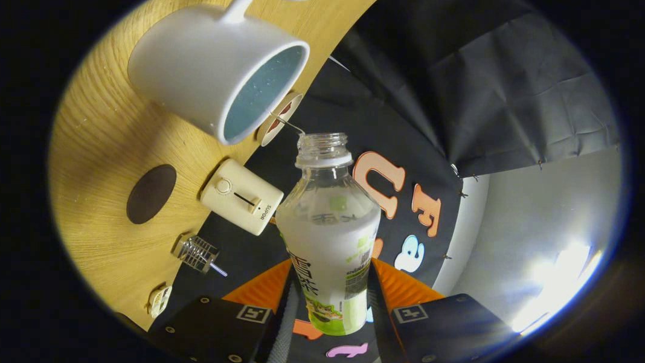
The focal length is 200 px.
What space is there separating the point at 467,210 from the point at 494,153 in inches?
43.91

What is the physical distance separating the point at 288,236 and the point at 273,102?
0.319 ft

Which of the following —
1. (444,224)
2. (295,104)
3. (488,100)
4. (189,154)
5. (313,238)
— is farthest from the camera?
(444,224)

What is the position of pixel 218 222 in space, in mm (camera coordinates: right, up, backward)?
(-325, -147, -546)

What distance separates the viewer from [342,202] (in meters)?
0.095

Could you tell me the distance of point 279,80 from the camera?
0.371ft

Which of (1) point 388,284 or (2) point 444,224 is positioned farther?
(2) point 444,224

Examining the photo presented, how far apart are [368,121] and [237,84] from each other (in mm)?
967

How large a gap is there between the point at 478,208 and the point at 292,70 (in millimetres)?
2784

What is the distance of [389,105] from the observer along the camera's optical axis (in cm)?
103.3

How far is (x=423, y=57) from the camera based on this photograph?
2.206 ft

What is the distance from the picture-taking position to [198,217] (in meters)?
0.394

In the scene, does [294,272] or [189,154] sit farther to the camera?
[189,154]

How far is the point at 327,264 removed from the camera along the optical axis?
0.094 metres

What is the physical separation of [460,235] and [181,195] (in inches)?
93.33

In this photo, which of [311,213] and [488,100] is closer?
[311,213]

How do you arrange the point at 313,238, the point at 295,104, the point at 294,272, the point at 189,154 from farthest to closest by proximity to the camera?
the point at 295,104 > the point at 189,154 > the point at 294,272 > the point at 313,238

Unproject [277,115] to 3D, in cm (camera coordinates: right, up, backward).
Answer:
(-11.2, 18.5, -45.2)

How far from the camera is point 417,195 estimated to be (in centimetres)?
98.6

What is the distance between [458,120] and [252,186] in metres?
1.168

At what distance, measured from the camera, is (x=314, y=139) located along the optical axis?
0.094 meters

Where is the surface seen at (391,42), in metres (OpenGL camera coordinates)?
(0.313, 0.751, -0.666)

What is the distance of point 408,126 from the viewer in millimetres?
1083
